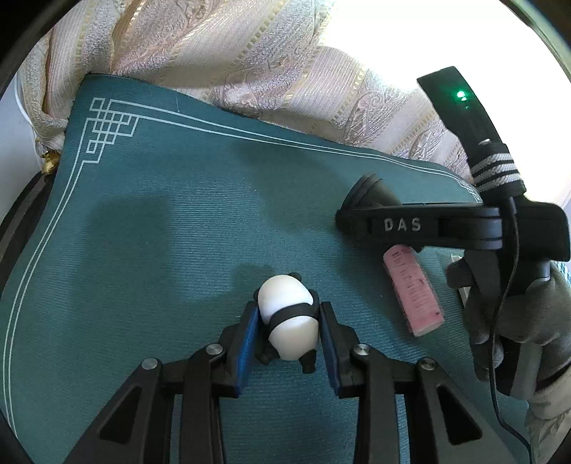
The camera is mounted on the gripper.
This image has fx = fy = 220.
I'd like the distance from the camera to the teal mat @ 143,232. -> 14.6 centimeters
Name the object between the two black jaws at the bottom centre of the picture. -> a small white-and-black figurine
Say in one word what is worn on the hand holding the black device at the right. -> glove
In three-dimensional space, how far apart are the white-and-black panda figurine @ 289,318 and the teal mat @ 143,232? -> 13.2 centimeters
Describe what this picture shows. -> A black gripper's jaws are around a small white-and-black figurine on a teal surface with a white line border, while a gray-gloved hand holds another black device on the right near a pink object.
